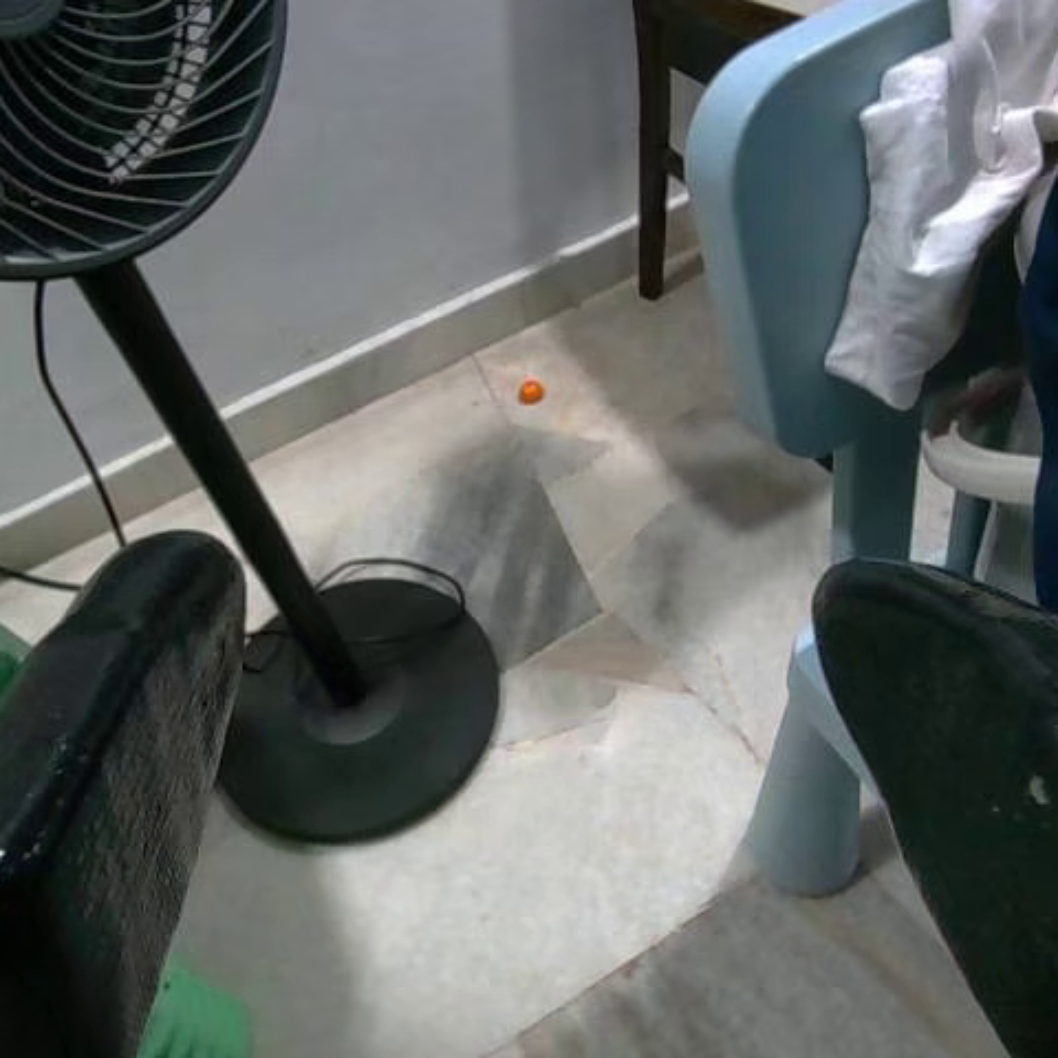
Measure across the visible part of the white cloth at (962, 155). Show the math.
True span: about 6.3 cm
Endpoints: (881, 95), (1021, 199)
Apparent span = sqrt((1021 - 881)^2 + (199 - 95)^2) = 174 px
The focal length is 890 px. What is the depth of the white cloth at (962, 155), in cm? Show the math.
Distance from the camera = focal length * true span / apparent span = 890 * 6.3 / 174 = 32.2 cm
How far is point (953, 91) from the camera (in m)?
0.309
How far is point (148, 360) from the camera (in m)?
0.597
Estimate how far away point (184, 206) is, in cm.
43.7
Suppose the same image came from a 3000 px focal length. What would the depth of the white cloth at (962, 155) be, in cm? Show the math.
Distance from the camera = focal length * true span / apparent span = 3000 * 6.3 / 174 = 108.6 cm
